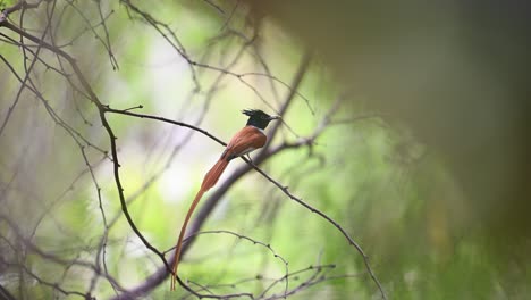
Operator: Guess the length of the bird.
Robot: 1.1 feet.
